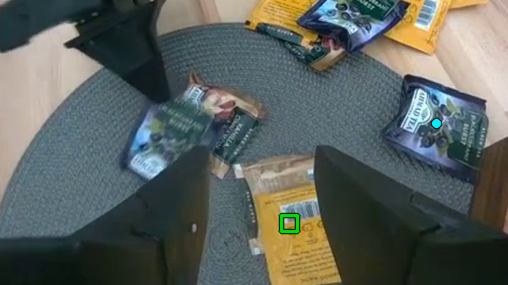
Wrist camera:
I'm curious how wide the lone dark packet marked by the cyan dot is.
0.069 m
